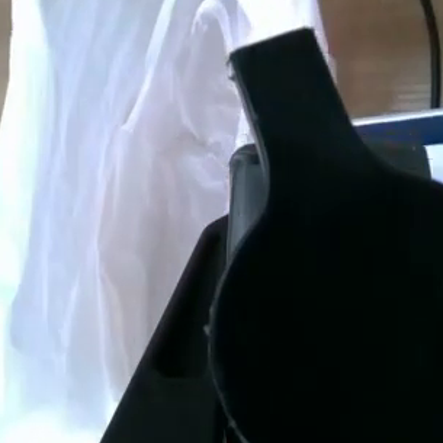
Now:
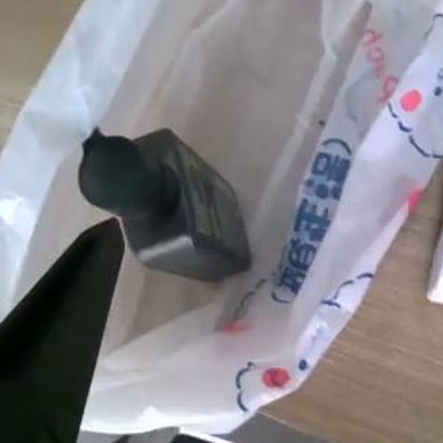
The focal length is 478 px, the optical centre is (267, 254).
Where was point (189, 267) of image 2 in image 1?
hidden
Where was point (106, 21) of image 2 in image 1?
out of view
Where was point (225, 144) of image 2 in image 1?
[180, 210]
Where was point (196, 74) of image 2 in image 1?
[142, 156]
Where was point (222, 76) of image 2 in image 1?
[165, 149]
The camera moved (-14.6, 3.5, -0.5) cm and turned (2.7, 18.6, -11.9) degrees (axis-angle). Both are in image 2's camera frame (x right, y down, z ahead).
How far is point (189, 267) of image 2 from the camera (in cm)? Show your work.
Match in image 1: hidden, so can't triangulate
Depth by eye ≈ 26.5 cm
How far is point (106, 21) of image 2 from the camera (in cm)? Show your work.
Match in image 1: out of view, so can't triangulate
Depth by eye ≈ 21.0 cm
